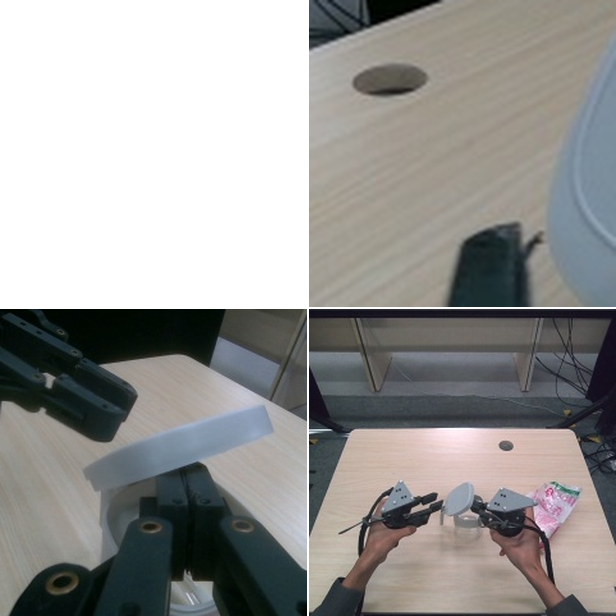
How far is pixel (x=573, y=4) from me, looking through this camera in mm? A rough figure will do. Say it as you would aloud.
five hundred eighty-seven millimetres

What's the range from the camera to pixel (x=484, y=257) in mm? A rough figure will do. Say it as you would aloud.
ninety-five millimetres

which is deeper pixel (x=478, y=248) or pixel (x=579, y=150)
pixel (x=579, y=150)

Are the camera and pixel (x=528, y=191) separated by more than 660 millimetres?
nope

